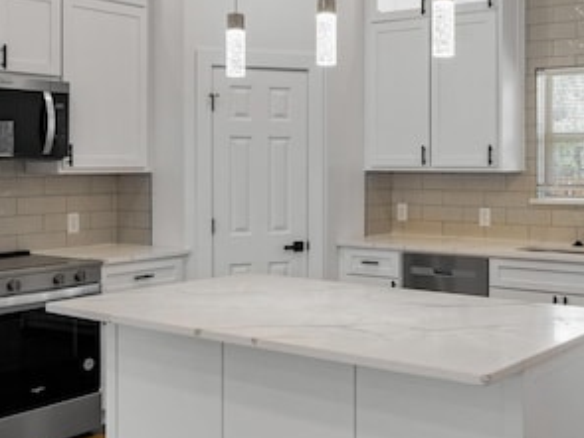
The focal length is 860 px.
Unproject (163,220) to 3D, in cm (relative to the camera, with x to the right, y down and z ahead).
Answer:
(-74, 1, 522)

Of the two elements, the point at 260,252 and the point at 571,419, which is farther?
the point at 260,252

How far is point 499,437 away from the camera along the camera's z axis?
233 cm

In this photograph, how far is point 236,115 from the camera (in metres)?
5.15

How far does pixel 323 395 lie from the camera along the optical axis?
2.77m

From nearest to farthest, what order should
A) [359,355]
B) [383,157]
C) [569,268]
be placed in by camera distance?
[359,355]
[569,268]
[383,157]

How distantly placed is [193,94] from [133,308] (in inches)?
88.1

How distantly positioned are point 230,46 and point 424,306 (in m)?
1.13

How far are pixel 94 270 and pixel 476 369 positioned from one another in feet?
9.61

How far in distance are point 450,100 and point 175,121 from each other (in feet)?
5.46

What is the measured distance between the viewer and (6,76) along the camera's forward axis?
4531 mm

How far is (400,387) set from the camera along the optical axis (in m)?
2.55

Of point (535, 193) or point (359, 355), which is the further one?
point (535, 193)

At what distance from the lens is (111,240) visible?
5.51 meters

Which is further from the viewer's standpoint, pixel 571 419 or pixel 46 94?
pixel 46 94

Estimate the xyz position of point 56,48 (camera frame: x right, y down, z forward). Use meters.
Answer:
(-1.24, -0.91, 4.77)

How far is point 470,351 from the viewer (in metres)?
2.31

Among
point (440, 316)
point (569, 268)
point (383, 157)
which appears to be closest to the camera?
point (440, 316)

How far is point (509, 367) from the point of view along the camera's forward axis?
84.5 inches

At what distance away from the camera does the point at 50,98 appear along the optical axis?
4.69m

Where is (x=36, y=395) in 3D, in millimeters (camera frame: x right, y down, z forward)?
(-1216, 846, 4422)

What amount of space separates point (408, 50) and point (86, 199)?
7.13ft

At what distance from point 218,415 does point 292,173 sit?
8.04 ft
